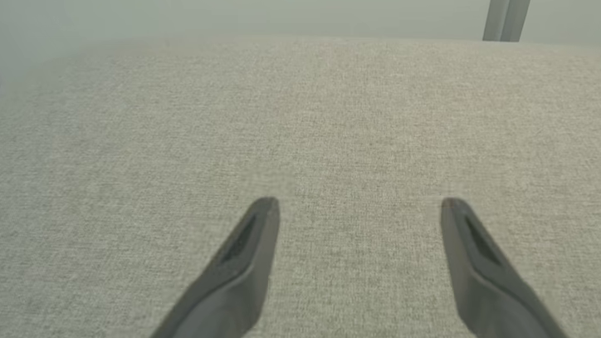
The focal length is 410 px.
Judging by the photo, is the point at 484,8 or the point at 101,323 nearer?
the point at 101,323

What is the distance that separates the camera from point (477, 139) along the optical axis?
244mm

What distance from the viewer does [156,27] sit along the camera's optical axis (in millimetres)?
762

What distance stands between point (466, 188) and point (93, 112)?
0.867 feet

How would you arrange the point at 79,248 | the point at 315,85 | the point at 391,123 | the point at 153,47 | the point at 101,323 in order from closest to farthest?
the point at 101,323 → the point at 79,248 → the point at 391,123 → the point at 315,85 → the point at 153,47

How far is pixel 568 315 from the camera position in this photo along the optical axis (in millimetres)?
152

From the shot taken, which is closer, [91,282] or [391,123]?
[91,282]

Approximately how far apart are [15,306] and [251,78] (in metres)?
0.217

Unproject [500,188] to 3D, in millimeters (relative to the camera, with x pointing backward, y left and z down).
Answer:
(-209, -109, 10)

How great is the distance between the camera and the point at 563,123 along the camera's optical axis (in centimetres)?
25.0

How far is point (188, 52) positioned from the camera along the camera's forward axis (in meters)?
0.394

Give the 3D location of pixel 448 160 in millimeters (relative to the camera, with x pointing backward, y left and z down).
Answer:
(-230, -88, -6)

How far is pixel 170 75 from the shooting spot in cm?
35.2

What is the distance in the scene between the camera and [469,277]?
0.246ft

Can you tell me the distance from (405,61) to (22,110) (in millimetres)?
308

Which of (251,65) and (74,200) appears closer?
(74,200)

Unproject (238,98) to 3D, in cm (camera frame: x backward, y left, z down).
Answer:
(-30.6, 4.3, -5.2)

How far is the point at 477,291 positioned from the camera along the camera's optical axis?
7.3 centimetres

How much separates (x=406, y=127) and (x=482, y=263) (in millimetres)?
192

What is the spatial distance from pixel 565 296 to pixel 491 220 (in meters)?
0.048

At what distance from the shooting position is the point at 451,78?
1.024 ft

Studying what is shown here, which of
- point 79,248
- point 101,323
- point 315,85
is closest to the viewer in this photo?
point 101,323
